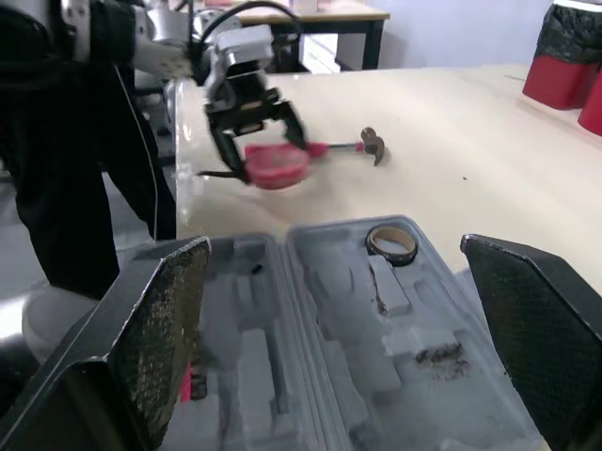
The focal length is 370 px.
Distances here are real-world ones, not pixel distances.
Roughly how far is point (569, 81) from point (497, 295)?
2.107 ft

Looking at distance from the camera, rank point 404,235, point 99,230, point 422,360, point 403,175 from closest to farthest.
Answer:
point 422,360 → point 404,235 → point 403,175 → point 99,230

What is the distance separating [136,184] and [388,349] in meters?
0.906

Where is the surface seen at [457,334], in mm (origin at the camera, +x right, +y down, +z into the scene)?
(107, 76, 245)

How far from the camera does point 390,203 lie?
0.376m

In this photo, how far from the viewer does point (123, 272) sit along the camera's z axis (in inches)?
2.73

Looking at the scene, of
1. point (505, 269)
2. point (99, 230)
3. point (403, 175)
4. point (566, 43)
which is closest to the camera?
point (505, 269)

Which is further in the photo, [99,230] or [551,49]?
[99,230]

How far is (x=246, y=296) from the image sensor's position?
27.5 cm

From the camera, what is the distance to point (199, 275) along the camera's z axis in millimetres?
91

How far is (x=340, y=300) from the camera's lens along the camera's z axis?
0.270 meters

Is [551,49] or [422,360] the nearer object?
[422,360]

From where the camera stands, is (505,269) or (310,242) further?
(310,242)

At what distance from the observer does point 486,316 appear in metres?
0.089

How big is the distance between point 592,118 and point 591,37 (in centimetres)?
11.7

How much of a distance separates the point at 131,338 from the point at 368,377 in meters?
0.193

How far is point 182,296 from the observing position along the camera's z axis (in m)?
0.079

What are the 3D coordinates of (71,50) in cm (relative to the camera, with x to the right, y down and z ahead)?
(-20.1, -15.1, 31.7)

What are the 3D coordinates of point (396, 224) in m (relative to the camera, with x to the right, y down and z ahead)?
(0.086, 0.001, 0.326)

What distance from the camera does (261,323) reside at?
253 mm

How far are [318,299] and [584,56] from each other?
567 mm

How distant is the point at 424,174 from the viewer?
0.424 meters

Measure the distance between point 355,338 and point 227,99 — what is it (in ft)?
0.813
